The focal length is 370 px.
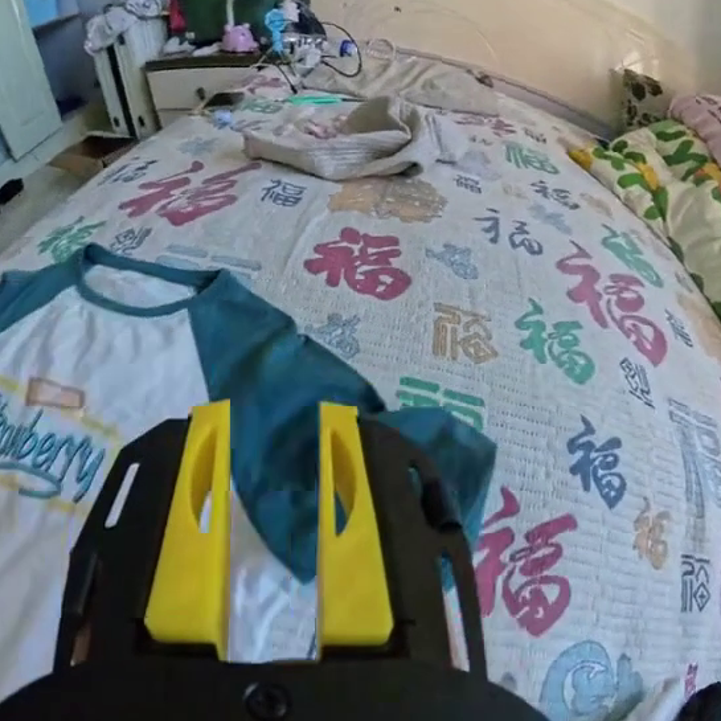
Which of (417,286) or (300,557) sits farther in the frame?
(417,286)

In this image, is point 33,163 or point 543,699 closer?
point 543,699

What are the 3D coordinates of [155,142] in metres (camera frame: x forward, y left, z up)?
(0.752, 0.470, 0.566)

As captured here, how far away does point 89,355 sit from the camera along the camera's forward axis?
0.346 meters

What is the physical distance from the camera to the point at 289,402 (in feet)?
1.170

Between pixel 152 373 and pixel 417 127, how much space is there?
614 millimetres

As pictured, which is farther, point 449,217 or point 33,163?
point 33,163

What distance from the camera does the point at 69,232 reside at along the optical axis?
51.0 cm

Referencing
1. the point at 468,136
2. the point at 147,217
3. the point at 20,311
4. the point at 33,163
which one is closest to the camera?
the point at 20,311

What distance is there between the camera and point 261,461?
31.6 cm

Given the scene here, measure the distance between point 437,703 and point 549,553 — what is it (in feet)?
1.169

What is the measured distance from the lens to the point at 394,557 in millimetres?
69

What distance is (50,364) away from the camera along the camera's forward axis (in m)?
0.331

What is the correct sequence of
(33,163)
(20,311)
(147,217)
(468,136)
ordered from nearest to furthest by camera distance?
(20,311) < (147,217) < (468,136) < (33,163)

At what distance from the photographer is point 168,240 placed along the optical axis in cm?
49.1

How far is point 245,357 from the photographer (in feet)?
1.244

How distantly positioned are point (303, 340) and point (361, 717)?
15.24 inches

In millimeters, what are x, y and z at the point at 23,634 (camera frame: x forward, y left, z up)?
(174, 290, -241)

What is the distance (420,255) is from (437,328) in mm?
141

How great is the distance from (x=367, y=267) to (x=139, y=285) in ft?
1.000

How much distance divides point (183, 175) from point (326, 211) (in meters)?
0.322

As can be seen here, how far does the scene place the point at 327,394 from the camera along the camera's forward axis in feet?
1.201

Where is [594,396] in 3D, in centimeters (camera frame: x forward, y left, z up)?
(43.0, -29.8, -3.5)
